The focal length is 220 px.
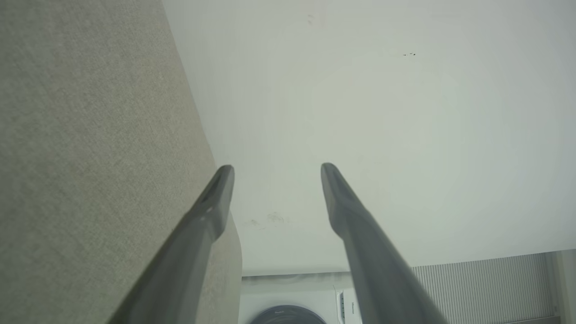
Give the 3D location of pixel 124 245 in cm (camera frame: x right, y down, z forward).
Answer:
(-14.0, 7.9, 18.7)

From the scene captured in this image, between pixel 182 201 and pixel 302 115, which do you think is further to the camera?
pixel 302 115

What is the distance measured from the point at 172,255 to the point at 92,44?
192 millimetres

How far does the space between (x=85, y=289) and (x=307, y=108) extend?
0.523 meters

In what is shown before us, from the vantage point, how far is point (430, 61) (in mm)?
531

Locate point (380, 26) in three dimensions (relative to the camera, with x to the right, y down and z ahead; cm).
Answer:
(22.4, -30.4, 51.2)

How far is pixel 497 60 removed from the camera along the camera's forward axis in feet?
1.698

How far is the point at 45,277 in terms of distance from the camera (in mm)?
124

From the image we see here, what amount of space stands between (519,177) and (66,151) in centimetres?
108.5

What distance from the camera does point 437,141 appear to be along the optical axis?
62.7cm

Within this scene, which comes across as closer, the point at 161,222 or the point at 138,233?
the point at 138,233

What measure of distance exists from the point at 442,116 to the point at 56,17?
2.422 feet

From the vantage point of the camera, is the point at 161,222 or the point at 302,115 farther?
the point at 302,115

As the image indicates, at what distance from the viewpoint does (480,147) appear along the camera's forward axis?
640 millimetres

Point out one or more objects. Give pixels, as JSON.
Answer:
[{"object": "washing machine", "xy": [288, 315]}]

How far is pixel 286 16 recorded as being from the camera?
494 millimetres

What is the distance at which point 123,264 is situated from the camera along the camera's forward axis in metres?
0.184

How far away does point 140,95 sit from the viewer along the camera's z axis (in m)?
0.218
